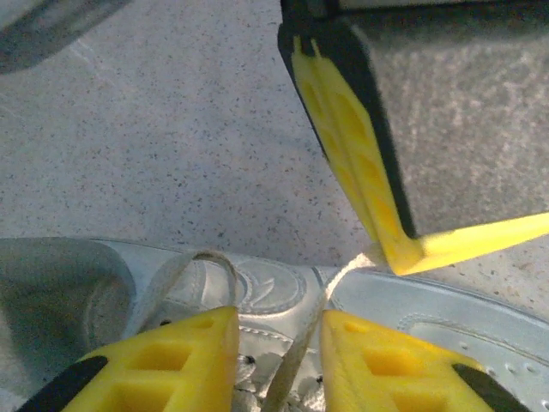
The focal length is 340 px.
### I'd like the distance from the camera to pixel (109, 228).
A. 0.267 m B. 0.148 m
A.

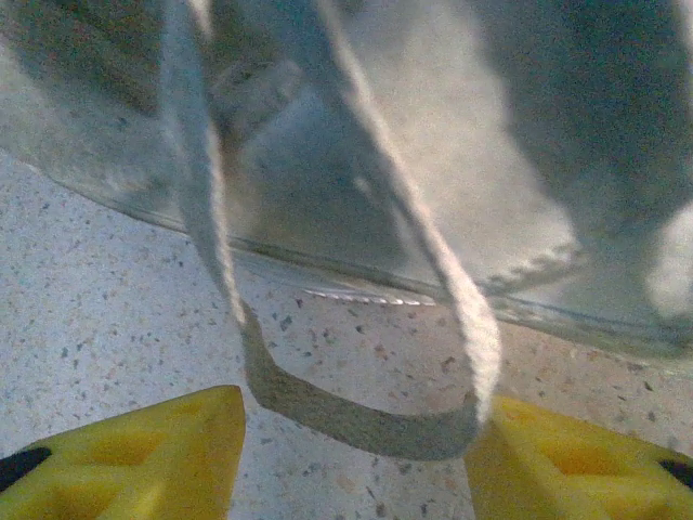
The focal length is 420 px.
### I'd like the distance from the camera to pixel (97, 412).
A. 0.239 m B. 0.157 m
B.

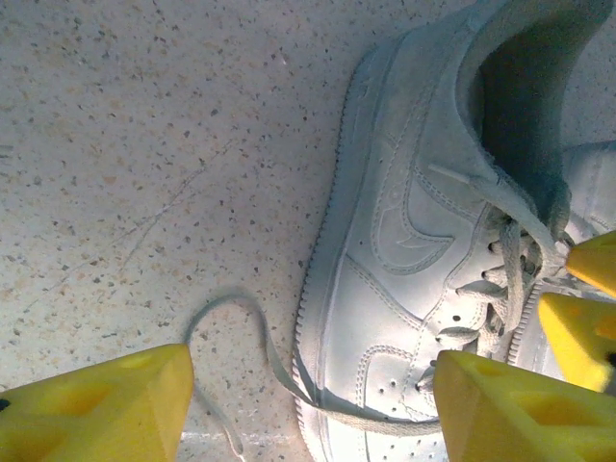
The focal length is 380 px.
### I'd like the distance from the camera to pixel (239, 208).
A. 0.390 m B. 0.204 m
B.

